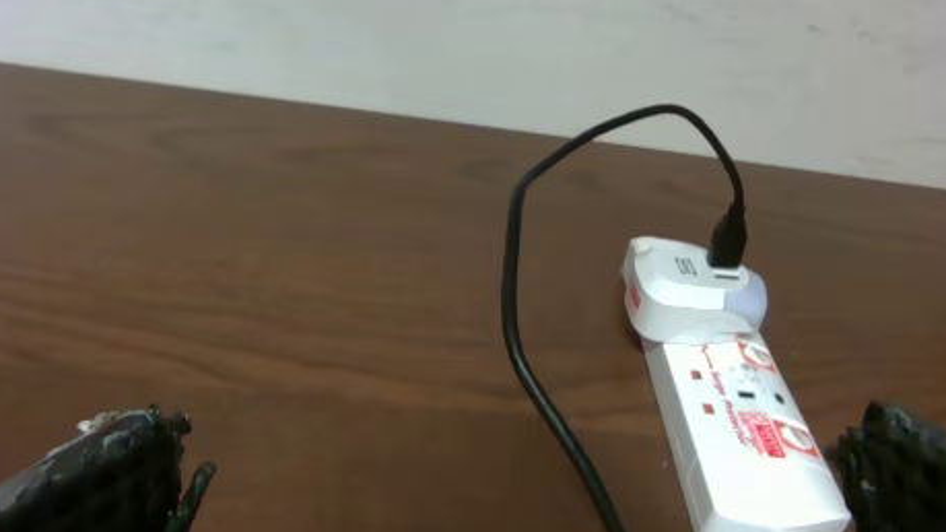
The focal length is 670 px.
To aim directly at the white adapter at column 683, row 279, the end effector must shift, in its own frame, down.
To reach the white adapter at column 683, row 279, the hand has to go right.
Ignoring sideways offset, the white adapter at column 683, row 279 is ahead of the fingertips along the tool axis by 9.0 in.
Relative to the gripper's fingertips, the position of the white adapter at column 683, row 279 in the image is higher.
